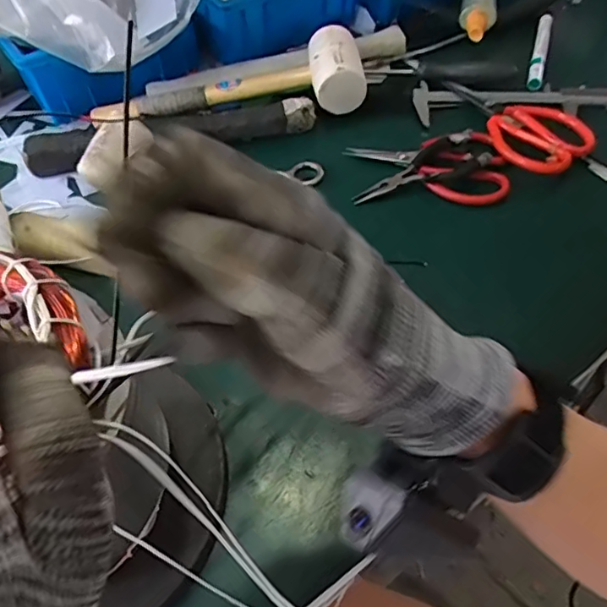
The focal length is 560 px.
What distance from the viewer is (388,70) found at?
638 millimetres

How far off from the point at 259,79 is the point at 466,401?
493mm

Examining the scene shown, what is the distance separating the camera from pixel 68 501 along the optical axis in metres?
0.135

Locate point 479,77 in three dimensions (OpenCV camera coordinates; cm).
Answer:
(19.5, -25.1, 62.3)

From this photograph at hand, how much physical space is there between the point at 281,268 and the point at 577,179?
17.78 inches

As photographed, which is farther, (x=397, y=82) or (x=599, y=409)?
(x=599, y=409)

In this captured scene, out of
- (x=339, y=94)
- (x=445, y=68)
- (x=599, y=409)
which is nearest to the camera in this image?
(x=339, y=94)

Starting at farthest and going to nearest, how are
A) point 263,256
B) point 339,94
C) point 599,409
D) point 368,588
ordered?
point 599,409 → point 339,94 → point 368,588 → point 263,256

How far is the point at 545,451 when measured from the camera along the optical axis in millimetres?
222

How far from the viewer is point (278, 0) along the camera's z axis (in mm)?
612

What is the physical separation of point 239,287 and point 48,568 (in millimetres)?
86

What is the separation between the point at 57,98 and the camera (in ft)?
1.967

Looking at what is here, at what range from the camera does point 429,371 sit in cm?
18.7

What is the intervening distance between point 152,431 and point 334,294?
22.6 centimetres

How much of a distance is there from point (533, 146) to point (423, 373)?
43.7cm

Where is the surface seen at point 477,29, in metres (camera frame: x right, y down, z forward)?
(0.188, -0.297, 0.608)

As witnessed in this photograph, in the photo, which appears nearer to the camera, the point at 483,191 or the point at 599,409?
the point at 483,191

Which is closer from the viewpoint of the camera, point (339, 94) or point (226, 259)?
point (226, 259)

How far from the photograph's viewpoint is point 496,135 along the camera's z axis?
0.545m

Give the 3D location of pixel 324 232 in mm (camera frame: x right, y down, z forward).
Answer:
(7, -22, 178)

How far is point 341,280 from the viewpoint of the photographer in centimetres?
17.2

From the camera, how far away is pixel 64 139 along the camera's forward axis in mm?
565

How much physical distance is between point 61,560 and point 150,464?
135mm
